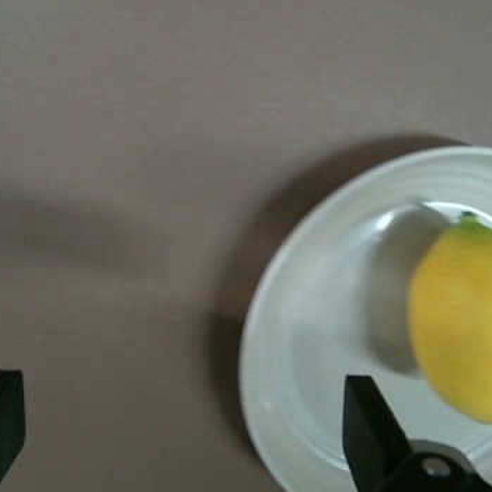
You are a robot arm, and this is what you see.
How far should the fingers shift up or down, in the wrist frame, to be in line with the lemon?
Up by 1.1 cm

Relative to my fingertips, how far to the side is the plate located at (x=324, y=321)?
Right by 6.0 cm

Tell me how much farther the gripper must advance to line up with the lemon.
Approx. 4.2 cm

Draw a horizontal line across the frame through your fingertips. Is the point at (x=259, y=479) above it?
No

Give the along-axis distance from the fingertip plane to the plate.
Approx. 9.4 cm

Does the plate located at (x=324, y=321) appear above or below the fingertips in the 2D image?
Above

